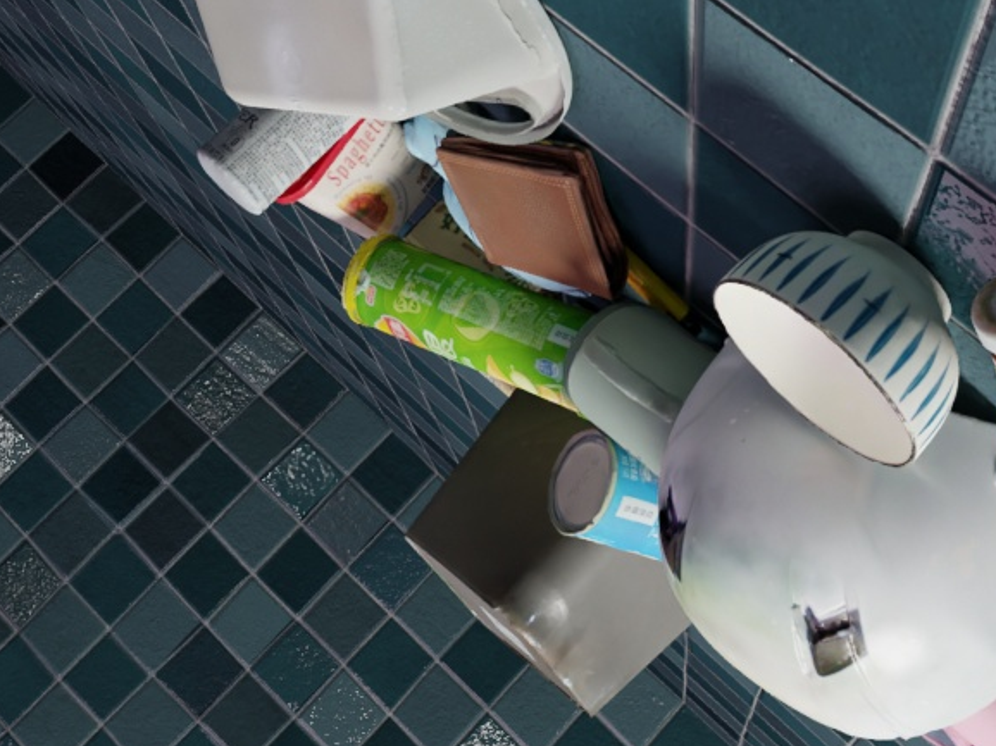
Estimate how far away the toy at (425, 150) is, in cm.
107.3
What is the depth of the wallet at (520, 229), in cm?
97.5
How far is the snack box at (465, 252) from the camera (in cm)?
129.9
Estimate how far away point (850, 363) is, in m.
0.681
